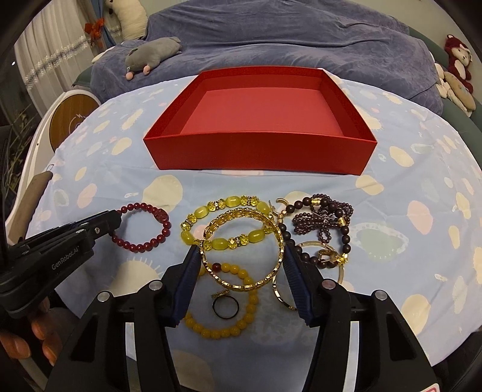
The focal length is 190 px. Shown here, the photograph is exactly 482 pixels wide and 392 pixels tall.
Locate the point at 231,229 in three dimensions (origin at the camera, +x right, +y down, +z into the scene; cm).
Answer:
(-0.9, 2.4, 16.2)

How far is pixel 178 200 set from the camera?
185 mm

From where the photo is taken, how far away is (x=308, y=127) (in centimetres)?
23.3

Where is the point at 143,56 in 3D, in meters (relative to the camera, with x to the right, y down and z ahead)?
(-0.572, -0.849, 0.718)

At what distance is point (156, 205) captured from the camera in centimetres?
18.5

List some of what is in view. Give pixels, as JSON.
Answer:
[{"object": "yellow glass-bead bracelet", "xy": [224, 225]}, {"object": "red bead bracelet", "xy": [142, 229]}, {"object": "worktop", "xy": [422, 241]}, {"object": "gold bangle", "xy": [244, 249]}]

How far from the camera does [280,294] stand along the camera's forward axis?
0.128 meters

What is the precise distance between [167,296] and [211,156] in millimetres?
145

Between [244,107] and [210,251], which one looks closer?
[210,251]

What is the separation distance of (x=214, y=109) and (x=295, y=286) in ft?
0.952

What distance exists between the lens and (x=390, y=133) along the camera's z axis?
0.223 m

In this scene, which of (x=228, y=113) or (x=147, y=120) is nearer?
(x=228, y=113)

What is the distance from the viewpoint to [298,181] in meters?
0.181

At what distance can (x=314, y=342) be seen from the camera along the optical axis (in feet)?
0.333

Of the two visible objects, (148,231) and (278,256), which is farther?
(148,231)

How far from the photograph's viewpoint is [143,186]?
8.00 inches

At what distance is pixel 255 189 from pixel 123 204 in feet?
0.508

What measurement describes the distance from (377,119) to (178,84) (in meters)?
0.466
